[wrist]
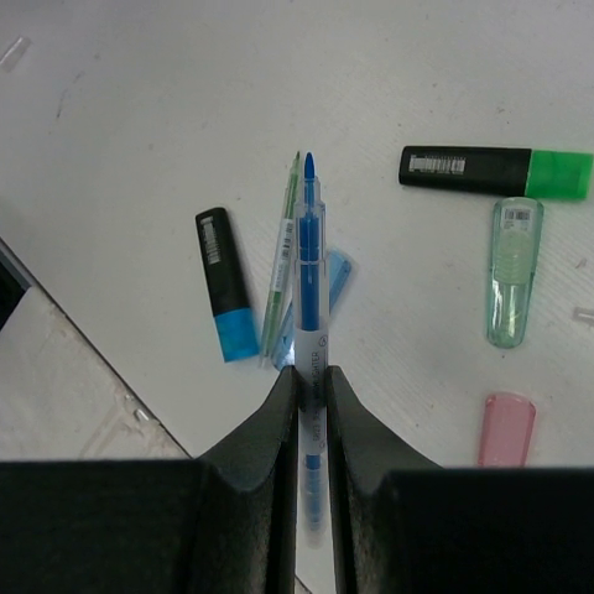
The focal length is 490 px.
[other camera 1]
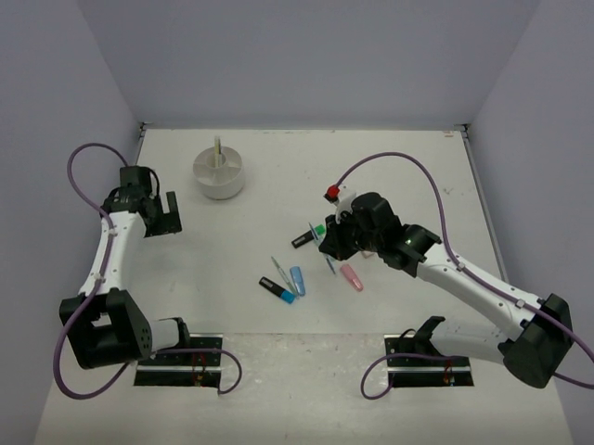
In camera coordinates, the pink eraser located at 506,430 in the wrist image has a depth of 27.4 cm.
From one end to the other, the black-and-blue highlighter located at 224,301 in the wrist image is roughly 10.4 cm.
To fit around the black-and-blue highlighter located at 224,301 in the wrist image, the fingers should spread 2.5 cm.
